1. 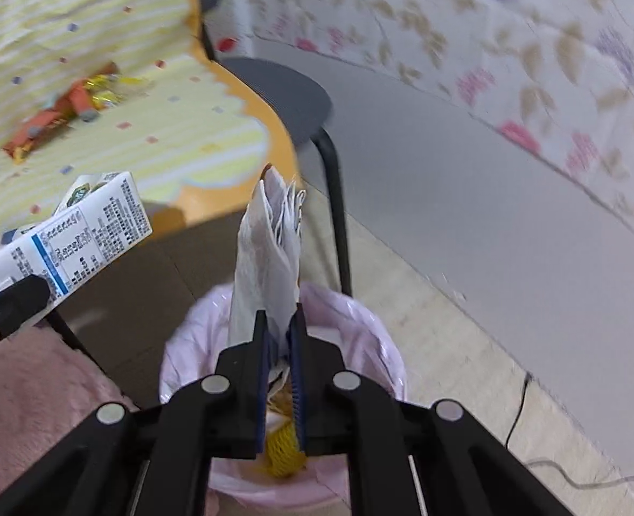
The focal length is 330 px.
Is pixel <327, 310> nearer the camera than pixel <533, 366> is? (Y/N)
Y
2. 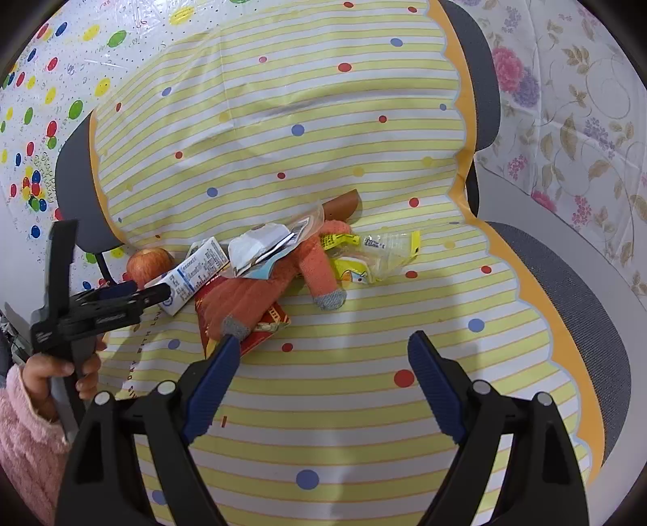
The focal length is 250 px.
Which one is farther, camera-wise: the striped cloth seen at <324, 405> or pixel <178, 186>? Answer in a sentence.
Of the pair the striped cloth seen at <324, 405> and pixel <178, 186>, the one farther out is pixel <178, 186>.
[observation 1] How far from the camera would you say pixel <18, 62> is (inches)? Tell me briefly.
Pixel <18, 62> appears at a camera distance of 12.1 in.
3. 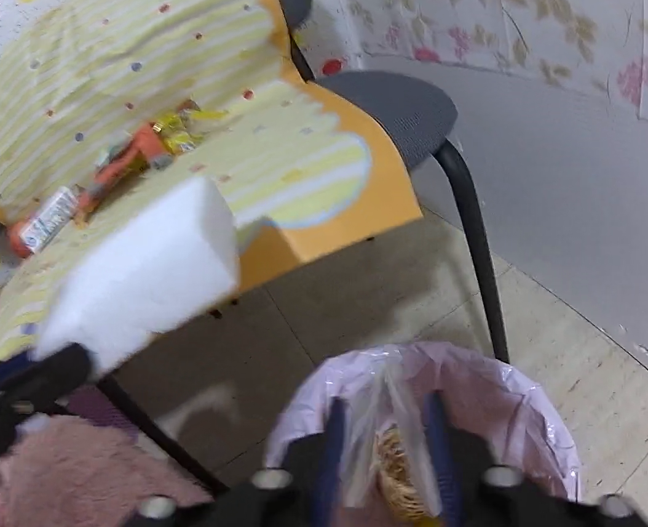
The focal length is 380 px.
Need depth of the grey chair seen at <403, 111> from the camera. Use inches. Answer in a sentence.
From where the picture was taken, the grey chair seen at <403, 111> is about 11.2 in away.
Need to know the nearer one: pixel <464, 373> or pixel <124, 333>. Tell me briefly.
Depth-wise, of pixel <464, 373> and pixel <124, 333>, the nearer is pixel <124, 333>.
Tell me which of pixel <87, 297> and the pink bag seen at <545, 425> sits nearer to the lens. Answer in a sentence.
Of pixel <87, 297> and the pink bag seen at <545, 425>, the shallower in depth is pixel <87, 297>.
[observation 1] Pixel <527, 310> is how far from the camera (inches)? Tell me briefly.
Pixel <527, 310> is at a depth of 21.3 in.
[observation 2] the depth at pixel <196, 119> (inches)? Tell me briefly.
The picture puts pixel <196, 119> at a depth of 9.1 in.
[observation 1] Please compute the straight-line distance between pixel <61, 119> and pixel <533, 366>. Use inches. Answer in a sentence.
In the real scene, pixel <61, 119> and pixel <533, 366> are separated by 37.5 in, point to point.
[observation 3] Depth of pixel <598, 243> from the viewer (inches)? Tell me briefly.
Along the camera's viewing axis, pixel <598, 243> is 18.7 in out.
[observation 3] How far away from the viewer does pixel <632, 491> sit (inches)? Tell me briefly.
The camera is separated from pixel <632, 491> by 13.4 in.
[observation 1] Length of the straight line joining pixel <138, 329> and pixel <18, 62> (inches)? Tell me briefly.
Between pixel <138, 329> and pixel <18, 62>, the distance is 24.2 in.
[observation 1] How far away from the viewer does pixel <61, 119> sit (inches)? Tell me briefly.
Measured from the camera, pixel <61, 119> is 12.6 in away.
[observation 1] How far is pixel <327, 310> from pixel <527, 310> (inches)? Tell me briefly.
The estimated distance from pixel <527, 310> to pixel <327, 310> is 16.3 in.
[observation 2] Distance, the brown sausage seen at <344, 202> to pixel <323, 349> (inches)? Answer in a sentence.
Measured in 3D, the distance from the brown sausage seen at <344, 202> to pixel <323, 349> is 7.5 in.
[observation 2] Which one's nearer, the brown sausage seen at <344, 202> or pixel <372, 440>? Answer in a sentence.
When the brown sausage seen at <344, 202> and pixel <372, 440> are compared by distance to the camera, the closer is pixel <372, 440>.
